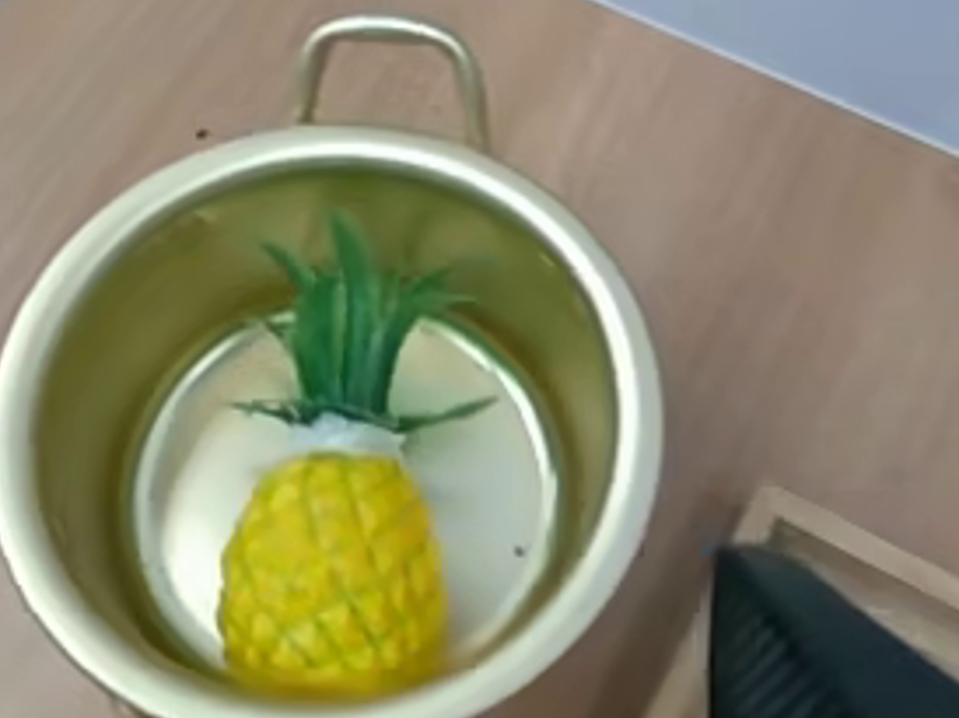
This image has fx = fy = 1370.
depth of the gold pot: 382 millimeters
width of the gold pot in scene: 162 millimeters
